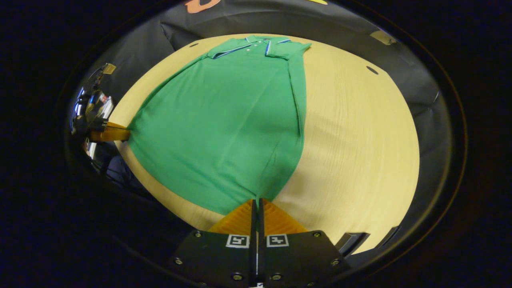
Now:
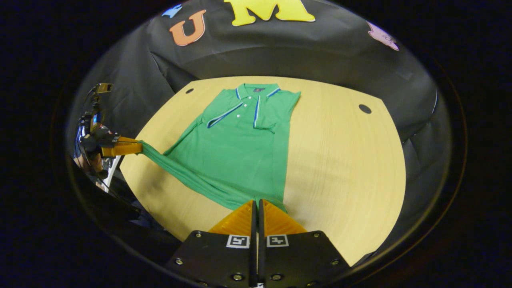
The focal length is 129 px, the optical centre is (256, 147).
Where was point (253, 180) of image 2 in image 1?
[267, 91]
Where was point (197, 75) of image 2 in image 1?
[203, 35]
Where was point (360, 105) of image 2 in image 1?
[367, 67]
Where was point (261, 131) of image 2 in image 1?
[273, 59]
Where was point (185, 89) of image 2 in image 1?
[188, 45]
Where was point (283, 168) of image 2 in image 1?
[302, 83]
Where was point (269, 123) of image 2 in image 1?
[281, 54]
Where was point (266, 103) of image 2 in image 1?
[276, 45]
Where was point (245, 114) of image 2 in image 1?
[255, 49]
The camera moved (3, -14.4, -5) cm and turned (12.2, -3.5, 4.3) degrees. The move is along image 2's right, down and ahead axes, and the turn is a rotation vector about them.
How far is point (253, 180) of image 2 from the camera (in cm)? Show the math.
Same point in image 1: (267, 91)
Lens distortion: too large to triangulate
Depth ≈ 26.5 cm
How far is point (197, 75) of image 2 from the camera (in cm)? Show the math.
Same point in image 1: (203, 35)
Lens distortion: too large to triangulate
Depth ≈ 64.9 cm
